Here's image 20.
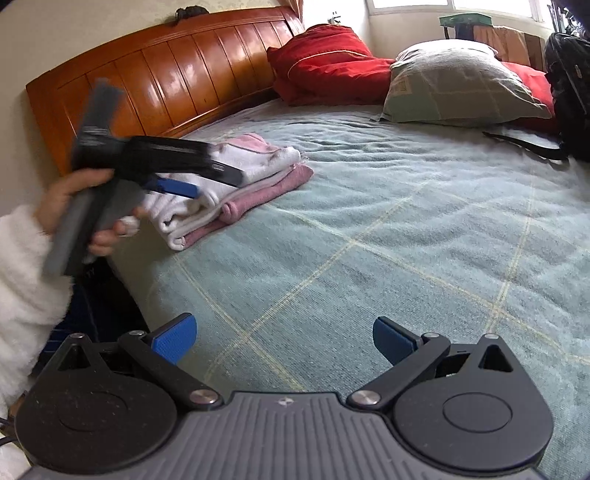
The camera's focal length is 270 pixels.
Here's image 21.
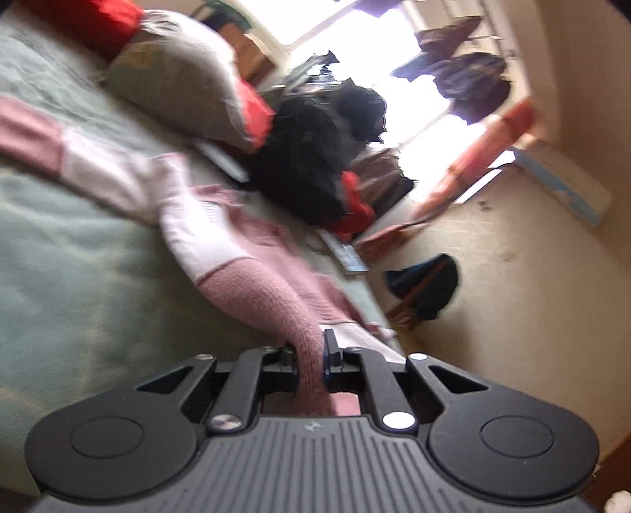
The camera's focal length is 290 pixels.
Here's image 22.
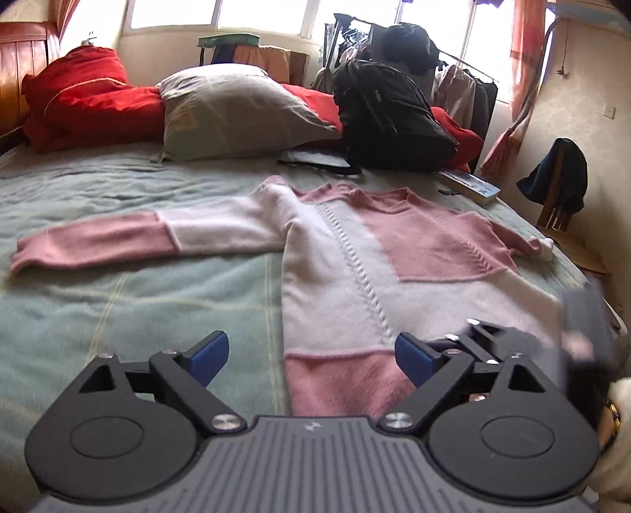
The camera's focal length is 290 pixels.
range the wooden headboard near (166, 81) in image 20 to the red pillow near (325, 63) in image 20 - 640 millimeters.
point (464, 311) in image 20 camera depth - 185 millimeters.
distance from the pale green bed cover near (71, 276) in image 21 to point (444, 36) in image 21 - 2079 millimeters.
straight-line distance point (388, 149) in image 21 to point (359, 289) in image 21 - 1611 millimeters.
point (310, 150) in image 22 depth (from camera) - 782 millimeters.
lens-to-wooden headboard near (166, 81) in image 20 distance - 889 millimeters.
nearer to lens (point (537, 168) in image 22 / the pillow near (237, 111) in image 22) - The pillow near (237, 111) in image 22.
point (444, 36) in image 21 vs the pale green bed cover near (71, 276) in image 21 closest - The pale green bed cover near (71, 276) in image 21.
